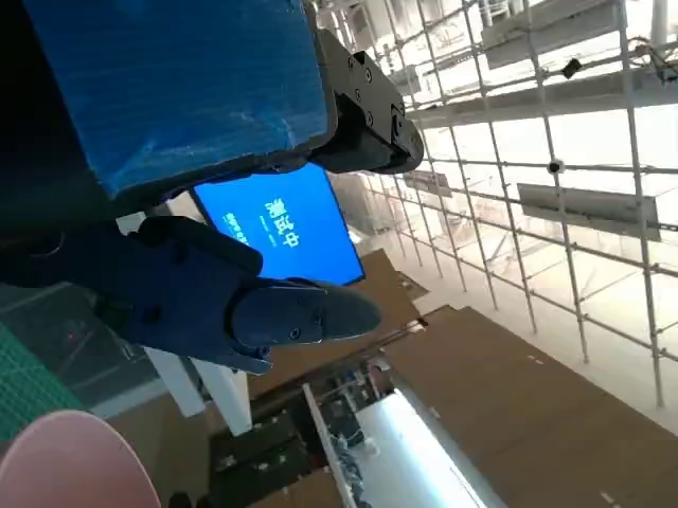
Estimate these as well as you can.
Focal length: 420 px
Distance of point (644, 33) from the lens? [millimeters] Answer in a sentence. The depth is 2263 mm.
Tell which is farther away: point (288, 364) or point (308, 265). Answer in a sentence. Point (288, 364) lies farther out.
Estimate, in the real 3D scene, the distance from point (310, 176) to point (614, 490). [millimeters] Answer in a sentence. The distance is about 2390 mm.
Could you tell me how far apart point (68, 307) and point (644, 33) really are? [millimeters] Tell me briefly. Looks like 3007 mm.
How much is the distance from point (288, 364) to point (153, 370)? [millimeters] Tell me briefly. Approximately 2015 mm.
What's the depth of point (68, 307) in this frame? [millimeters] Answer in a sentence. It's about 1137 mm away.
